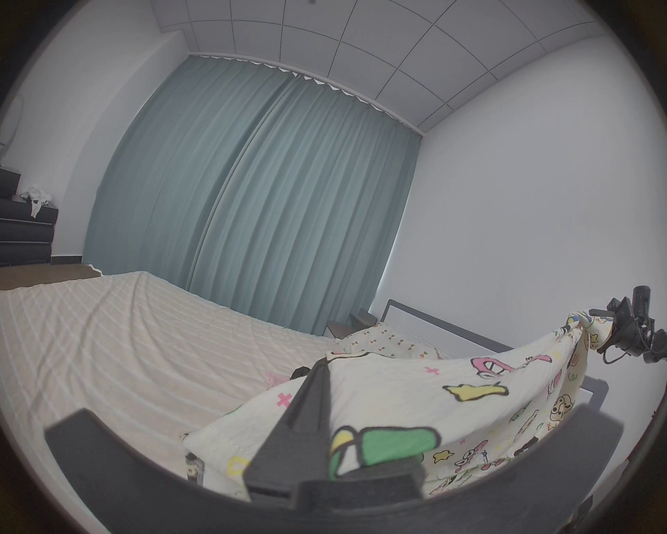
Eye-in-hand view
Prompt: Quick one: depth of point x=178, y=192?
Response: 1241 mm

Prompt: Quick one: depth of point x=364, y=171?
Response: 1683 mm

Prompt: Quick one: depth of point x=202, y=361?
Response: 561 mm

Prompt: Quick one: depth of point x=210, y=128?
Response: 1260 mm

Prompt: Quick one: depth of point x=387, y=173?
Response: 1753 mm

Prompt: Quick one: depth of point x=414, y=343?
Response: 946 mm

